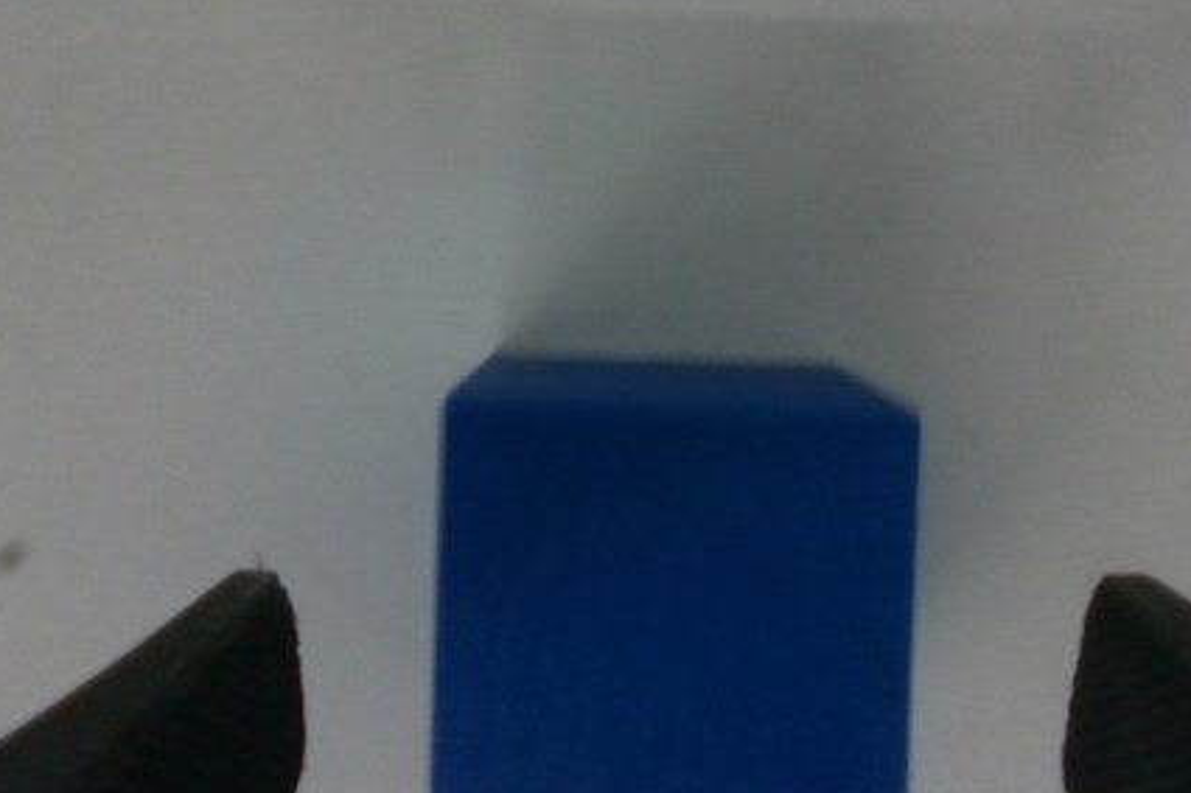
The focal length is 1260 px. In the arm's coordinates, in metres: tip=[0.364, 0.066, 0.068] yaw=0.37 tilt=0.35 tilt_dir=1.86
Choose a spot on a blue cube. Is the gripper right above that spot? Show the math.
Blue cube: at (679, 592)
Spot straight below the gripper: (669, 671)
Offset right in the image ≈ 0.001 m
Offset up in the image ≈ 0.008 m
Image right, in the arm's axes = (cos(yaw), sin(yaw)) = (cos(0.37), sin(0.37)) = (0.932, 0.362)
Image up, in the arm's axes = (-sin(yaw), cos(yaw)) = (-0.362, 0.932)
Move = offset right · image right + offset up · image up = 0.001 · (0.932, 0.362) + 0.008 · (-0.362, 0.932) = (-0.002, 0.008) m
New position = tip + move = (0.364, 0.066) + (-0.002, 0.008) = (0.362, 0.074) m
Length of the move = √((-0.002)² + 0.008²) = 0.008 m
Lined up (within 0.02 m)? 0.008 < 0.02, so yes
